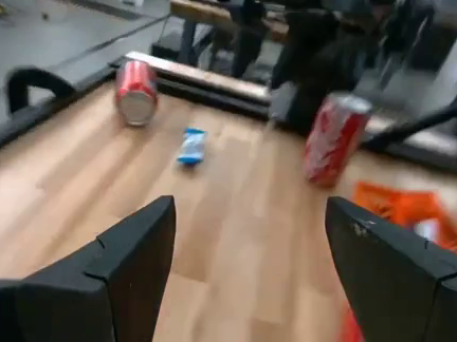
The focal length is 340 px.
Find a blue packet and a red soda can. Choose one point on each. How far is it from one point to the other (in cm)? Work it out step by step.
Blue packet: pixel (192, 155), depth ≈ 46.2 cm
Red soda can: pixel (344, 111), depth ≈ 43.2 cm
Gap in the image plane ≈ 20.3 cm
Depth gap = 46.2 - 43.2 = 3.0 cm
Total distance = sqrt(gap in the image plane^2 + depth gap^2) = sqrt(20.3^2 + 3.0^2) = 20.5 cm
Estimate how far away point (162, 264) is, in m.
0.089
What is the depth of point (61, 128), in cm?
47.1
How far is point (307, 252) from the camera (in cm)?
37.6
